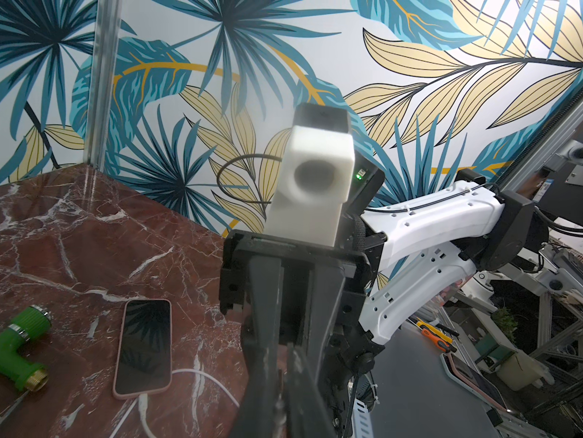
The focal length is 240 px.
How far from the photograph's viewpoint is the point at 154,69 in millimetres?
602

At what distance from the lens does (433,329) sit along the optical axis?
0.819 meters

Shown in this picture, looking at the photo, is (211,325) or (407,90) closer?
(211,325)

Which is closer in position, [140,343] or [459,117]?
[140,343]

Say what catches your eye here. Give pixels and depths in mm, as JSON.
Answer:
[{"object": "green hose fitting", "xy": [1, 349], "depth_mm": 277}]

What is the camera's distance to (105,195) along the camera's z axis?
59.7cm

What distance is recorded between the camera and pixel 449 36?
52.9 cm

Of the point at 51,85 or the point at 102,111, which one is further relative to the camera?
the point at 102,111

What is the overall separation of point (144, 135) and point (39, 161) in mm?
242

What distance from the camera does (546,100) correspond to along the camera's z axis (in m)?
0.568

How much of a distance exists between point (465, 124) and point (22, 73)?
0.953m

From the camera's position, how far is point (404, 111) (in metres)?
0.597

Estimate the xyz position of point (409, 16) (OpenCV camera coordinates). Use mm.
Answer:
(243, -393, 519)

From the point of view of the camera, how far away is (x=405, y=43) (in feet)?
1.772

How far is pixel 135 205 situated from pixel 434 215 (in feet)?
2.179

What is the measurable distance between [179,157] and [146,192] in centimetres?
16.9

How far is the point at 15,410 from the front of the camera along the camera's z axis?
0.263 m

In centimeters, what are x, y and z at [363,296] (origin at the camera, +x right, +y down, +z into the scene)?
(4.8, 4.9, 17.0)
